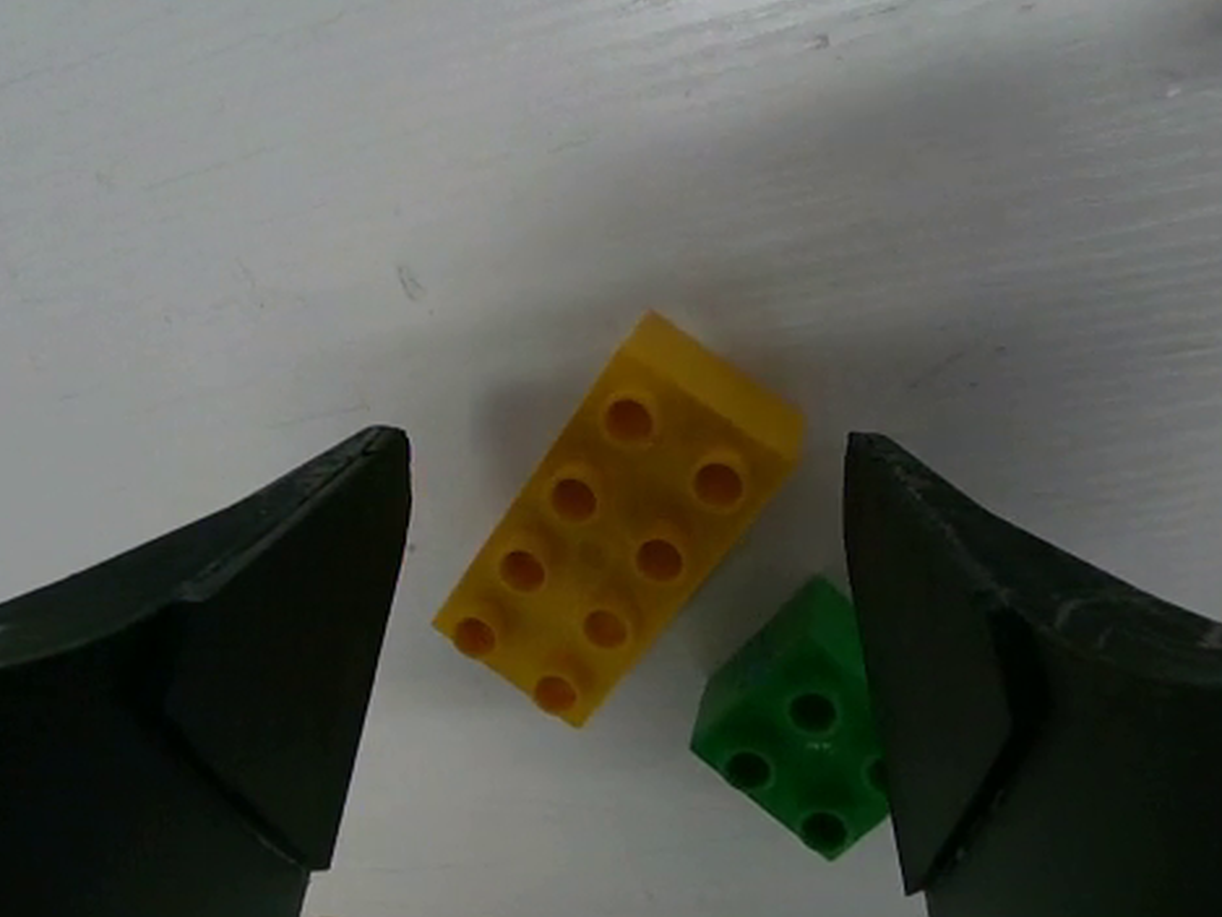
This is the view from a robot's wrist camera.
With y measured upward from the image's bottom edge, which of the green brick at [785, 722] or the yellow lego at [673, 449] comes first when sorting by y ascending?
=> The green brick
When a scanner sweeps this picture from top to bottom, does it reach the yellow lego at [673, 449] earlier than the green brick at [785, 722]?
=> Yes
